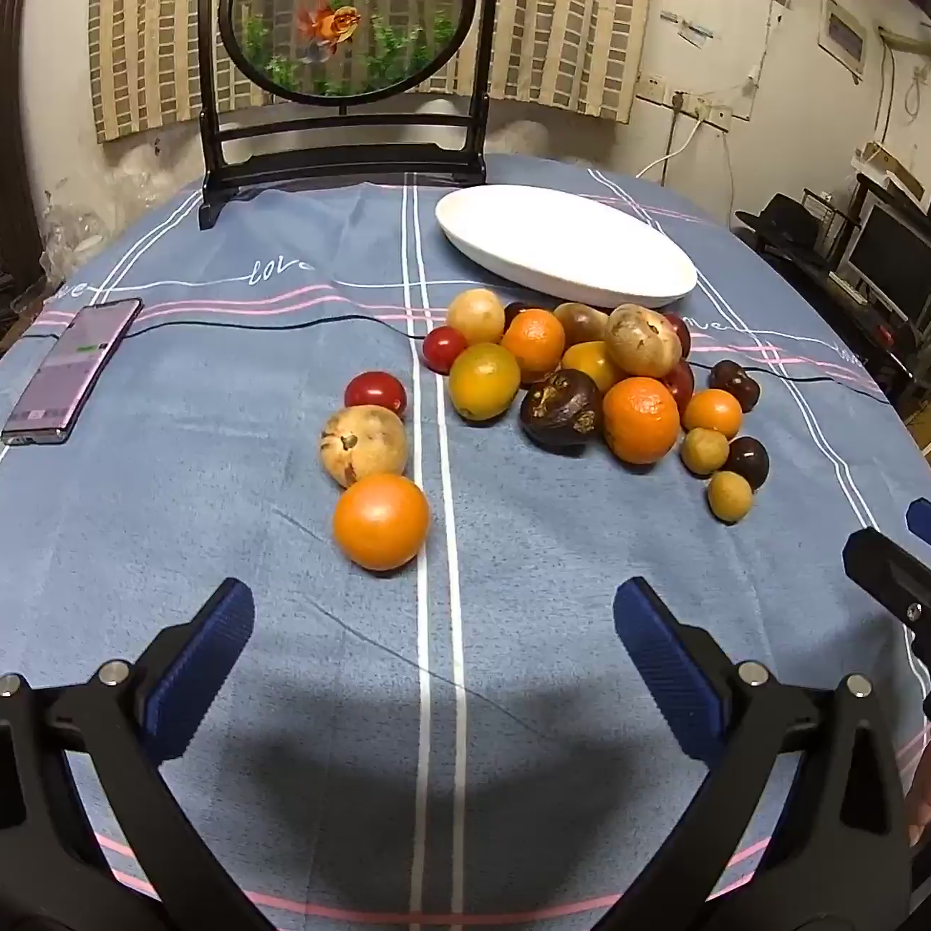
**How far from the orange at x=641, y=415 is the plate at x=561, y=243 in cm? A rough figure will do. Return JSON.**
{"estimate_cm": 28}

**Depth to the phone, please. (in cm) A rough figure will do. Return JSON.**
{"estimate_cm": 27}

**How wide must the gripper open to fit around the yellow fruit at x=486, y=373 in cm? A rough figure will do. Return JSON.**
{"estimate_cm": 4}

**Is the plate nearer the camera than the orange at x=641, y=415, or is it the reverse? Return JSON.**
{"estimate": "orange"}

